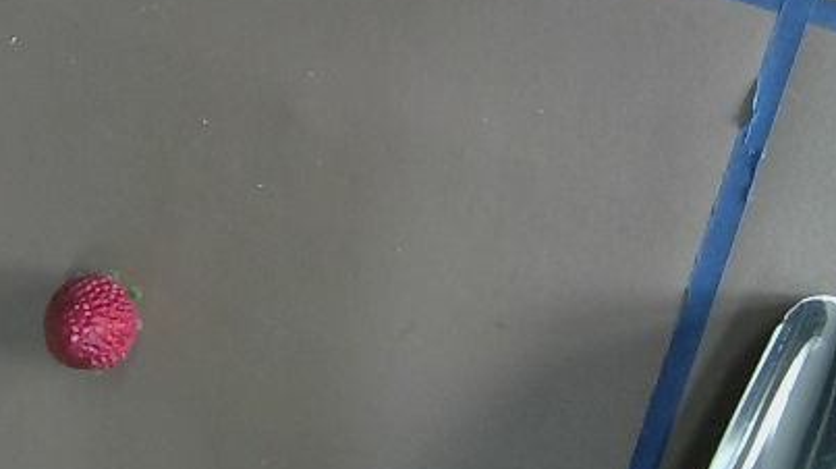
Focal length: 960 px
width of the strawberry	3.1 cm.
estimated 3D distance, the metal scoop seen at (822, 465) to the strawberry seen at (90, 324)	24.5 cm.
measured depth of the strawberry	31.4 cm.
